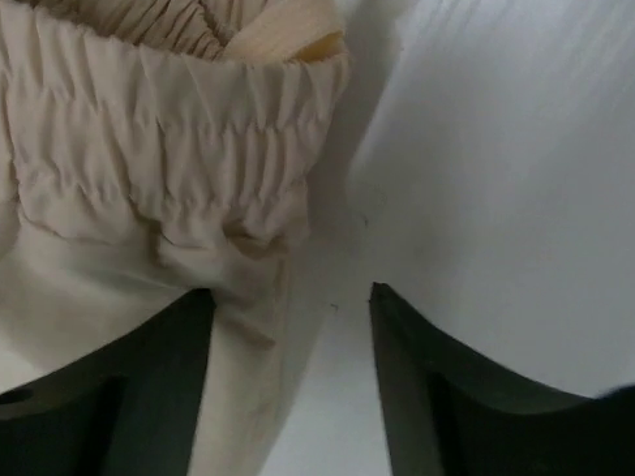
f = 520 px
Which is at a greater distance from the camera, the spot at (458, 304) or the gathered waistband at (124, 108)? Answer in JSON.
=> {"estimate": "spot at (458, 304)"}
